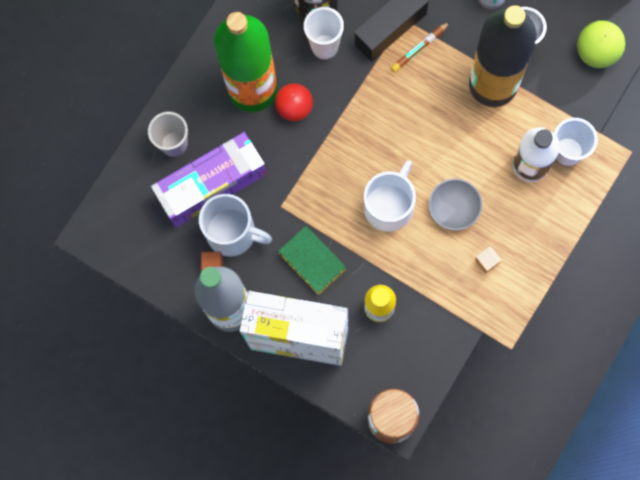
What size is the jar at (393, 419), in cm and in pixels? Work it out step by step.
True span ≈ 8.5 cm
Edge pixels: (393, 389), (393, 442)
Span in the image = 442 − 389 = 53 px
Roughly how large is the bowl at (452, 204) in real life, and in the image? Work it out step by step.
True span ≈ 8.9 cm
Edge pixels: (429, 204), (481, 204)
Span in the image = 481 − 429 = 52 px
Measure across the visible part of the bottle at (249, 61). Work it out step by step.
True span ≈ 8.3 cm
Edge pixels: (221, 67), (271, 57)
Span in the image = √((271 − 221)² + (67 − 57)²) = 51 px
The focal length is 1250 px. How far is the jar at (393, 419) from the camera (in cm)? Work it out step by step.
Distance from the camera = focal length × true span ÷ span in the image = 1250 × 8.5 ÷ 53 = 200.5 cm
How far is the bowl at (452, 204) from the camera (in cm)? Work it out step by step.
Distance from the camera = focal length × true span ÷ span in the image = 1250 × 8.9 ÷ 52 = 213.9 cm
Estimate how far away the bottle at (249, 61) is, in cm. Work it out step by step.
Distance from the camera = focal length × true span ÷ span in the image = 1250 × 8.3 ÷ 51 = 203.4 cm
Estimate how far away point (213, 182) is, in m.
2.12
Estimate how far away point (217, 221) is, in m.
2.18
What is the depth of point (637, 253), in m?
2.96
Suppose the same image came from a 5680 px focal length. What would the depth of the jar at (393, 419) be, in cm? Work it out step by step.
Distance from the camera = focal length × true span ÷ span in the image = 5680 × 8.5 ÷ 53 = 910.9 cm
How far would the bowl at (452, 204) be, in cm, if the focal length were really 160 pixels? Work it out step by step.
Distance from the camera = focal length × true span ÷ span in the image = 160 × 8.9 ÷ 52 = 27.4 cm
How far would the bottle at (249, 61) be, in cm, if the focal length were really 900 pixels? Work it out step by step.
Distance from the camera = focal length × true span ÷ span in the image = 900 × 8.3 ÷ 51 = 146.5 cm
